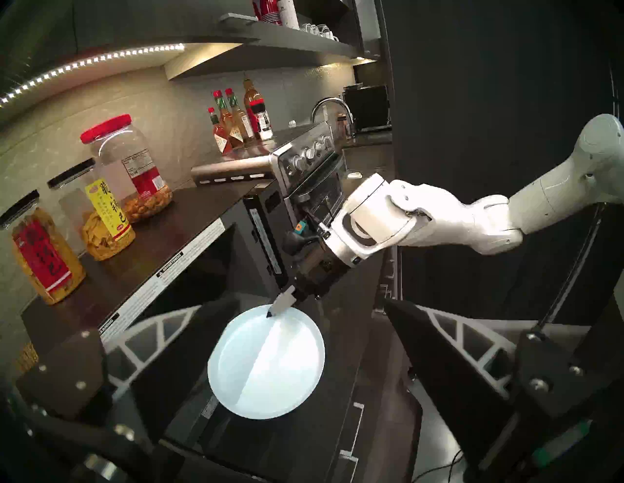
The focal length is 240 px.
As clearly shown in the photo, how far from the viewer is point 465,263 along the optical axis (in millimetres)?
1070

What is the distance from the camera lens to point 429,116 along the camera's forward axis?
71.3cm

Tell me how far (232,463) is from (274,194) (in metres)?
0.523

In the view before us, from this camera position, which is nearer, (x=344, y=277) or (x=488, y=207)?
(x=488, y=207)

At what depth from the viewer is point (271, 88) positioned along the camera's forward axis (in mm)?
1173

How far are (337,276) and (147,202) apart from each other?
0.451 m

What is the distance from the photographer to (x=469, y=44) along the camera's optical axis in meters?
0.540

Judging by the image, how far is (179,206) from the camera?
529mm

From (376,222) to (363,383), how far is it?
1.220 ft

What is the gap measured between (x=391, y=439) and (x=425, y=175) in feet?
3.726

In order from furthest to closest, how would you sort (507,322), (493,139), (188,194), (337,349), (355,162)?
1. (355,162)
2. (507,322)
3. (493,139)
4. (188,194)
5. (337,349)

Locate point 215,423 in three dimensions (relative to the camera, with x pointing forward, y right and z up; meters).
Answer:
(0.396, -0.179, -0.348)

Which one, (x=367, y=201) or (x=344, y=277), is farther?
(x=344, y=277)

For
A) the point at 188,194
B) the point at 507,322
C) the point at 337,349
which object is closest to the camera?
the point at 337,349

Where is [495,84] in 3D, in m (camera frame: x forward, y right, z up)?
(0.579, 0.553, 0.466)

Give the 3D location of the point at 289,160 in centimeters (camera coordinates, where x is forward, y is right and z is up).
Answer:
(59.4, -5.2, 20.3)

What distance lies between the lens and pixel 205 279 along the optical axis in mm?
454

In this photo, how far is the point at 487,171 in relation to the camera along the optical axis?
0.748 metres

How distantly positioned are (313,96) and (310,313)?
1.648 m

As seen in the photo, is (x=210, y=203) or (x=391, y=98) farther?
(x=391, y=98)

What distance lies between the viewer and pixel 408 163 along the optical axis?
32.79 inches

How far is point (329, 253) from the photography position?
1.172 ft

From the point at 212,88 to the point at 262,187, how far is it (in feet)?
2.003
